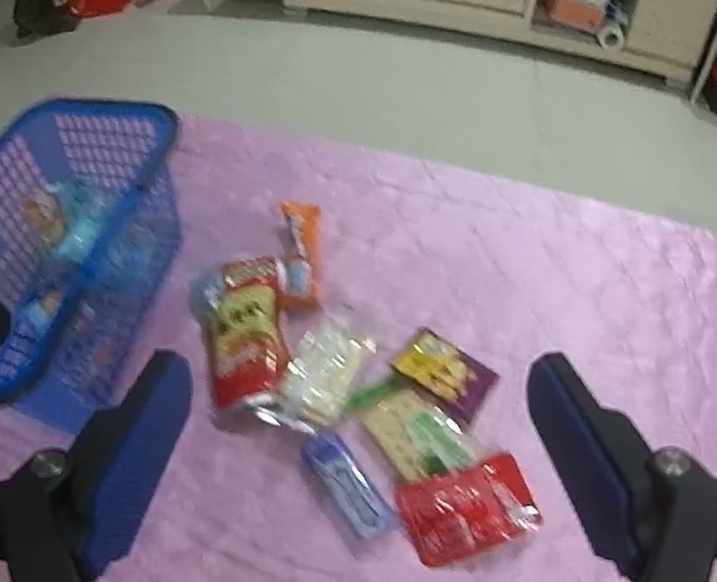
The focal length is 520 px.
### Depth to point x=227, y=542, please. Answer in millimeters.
About 308 mm

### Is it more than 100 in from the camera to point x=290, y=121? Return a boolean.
False

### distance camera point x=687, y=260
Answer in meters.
About 0.441 m

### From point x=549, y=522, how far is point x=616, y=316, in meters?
About 0.191 m

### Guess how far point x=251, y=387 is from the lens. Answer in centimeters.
About 35.1 cm

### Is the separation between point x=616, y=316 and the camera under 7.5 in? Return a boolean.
False

